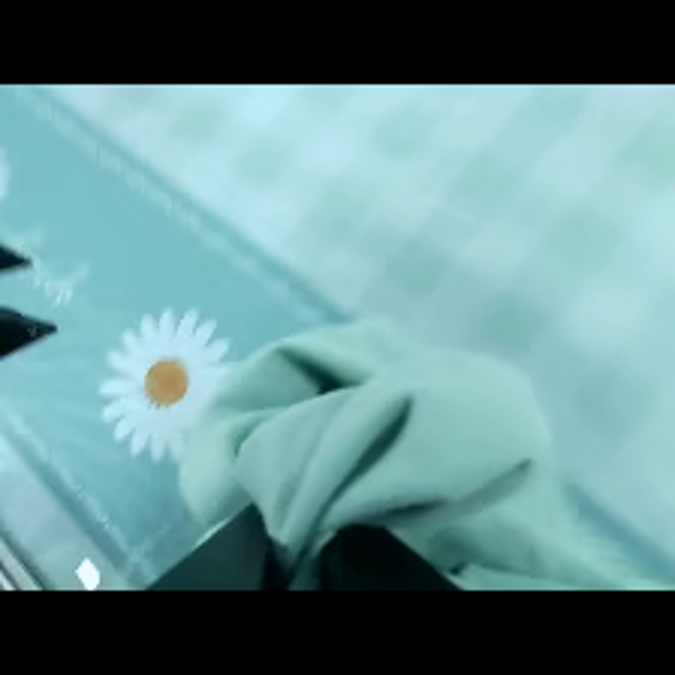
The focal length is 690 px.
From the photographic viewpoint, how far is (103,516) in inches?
20.78

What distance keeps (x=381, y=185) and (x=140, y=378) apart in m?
0.240

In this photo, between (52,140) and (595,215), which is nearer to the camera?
(595,215)

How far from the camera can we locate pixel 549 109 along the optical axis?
488 millimetres

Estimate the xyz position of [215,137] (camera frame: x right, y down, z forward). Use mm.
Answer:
(-65, -200, 581)

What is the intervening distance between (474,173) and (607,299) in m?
0.131

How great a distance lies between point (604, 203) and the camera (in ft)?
1.498

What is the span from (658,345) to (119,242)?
0.418 m

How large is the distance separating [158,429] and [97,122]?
0.982 feet

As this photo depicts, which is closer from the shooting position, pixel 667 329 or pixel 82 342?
pixel 667 329

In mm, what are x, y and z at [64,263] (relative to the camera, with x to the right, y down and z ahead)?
(-200, -98, 607)

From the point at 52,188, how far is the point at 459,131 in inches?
14.33

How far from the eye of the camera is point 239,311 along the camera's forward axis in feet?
1.744

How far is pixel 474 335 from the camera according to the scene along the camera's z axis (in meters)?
0.464

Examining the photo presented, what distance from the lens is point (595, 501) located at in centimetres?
41.5

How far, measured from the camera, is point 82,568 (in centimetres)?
53.3

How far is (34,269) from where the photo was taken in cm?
61.8

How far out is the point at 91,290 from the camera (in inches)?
23.19

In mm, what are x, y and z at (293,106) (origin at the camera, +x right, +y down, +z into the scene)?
(1, -218, 561)

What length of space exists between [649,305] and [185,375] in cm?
32.6
